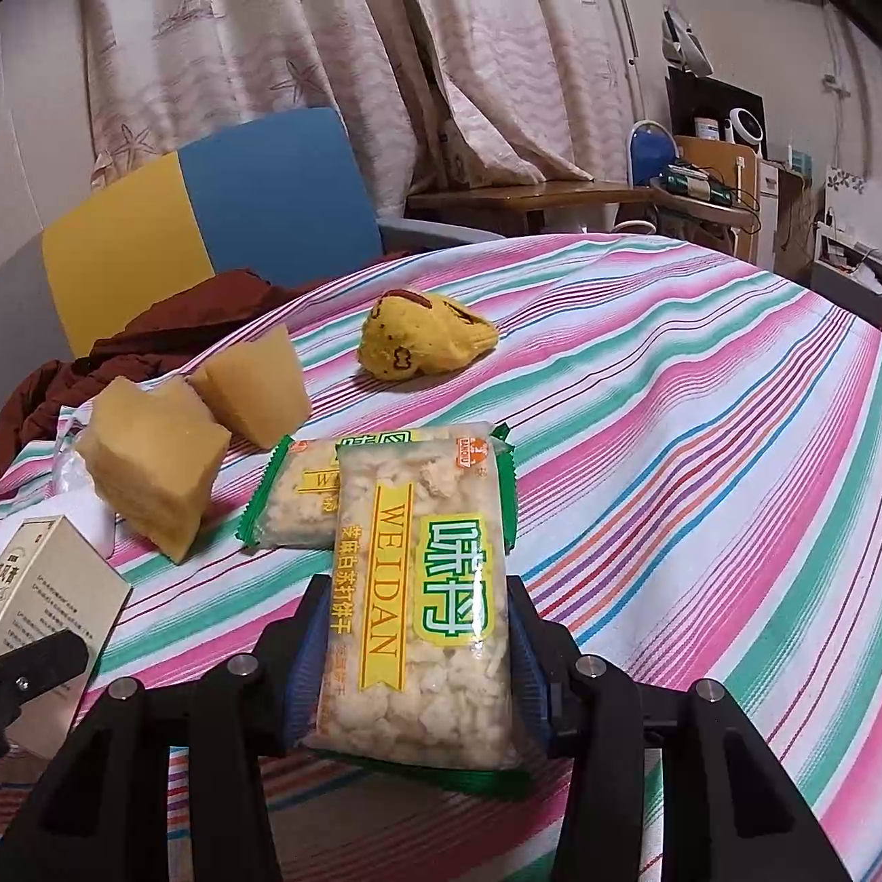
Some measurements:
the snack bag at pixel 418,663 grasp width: 4.6 centimetres.
